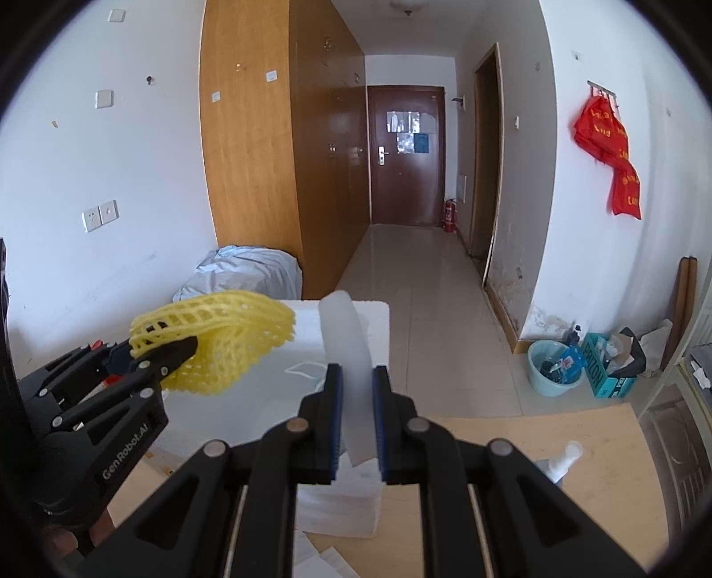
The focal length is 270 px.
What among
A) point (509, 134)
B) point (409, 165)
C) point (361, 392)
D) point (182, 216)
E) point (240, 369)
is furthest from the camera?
point (409, 165)

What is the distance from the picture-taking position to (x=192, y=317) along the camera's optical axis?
131 mm

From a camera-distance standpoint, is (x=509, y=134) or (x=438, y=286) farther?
(x=438, y=286)

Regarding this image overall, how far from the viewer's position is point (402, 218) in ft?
12.088

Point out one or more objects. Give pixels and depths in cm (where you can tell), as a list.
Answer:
- clear spray bottle [563, 458]
- white foam sheet [349, 351]: 13.6 cm

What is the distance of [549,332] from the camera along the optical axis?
131.0cm

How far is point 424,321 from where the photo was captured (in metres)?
1.765

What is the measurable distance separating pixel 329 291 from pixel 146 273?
1281 millimetres

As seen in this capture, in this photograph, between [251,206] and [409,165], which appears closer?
[251,206]

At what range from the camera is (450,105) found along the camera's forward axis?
2.721 metres

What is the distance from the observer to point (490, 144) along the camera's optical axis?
198.6 cm

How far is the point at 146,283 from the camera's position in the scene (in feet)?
3.307

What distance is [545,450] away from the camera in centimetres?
24.5

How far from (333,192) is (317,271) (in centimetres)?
68.0

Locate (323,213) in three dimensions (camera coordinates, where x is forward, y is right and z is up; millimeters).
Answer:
(1768, -224, 605)

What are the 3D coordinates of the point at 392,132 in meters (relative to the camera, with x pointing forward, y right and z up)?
(3.088, 0.473, 2.251)

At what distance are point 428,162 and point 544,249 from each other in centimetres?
266.7

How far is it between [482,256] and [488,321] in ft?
3.736
